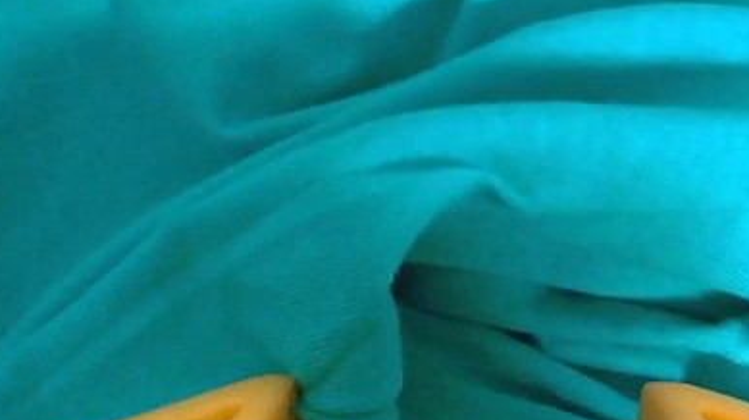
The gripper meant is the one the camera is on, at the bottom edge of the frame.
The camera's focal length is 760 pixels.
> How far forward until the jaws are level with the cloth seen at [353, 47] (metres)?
0.048
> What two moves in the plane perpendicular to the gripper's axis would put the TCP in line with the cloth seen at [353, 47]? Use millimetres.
20 to the left and 32 up
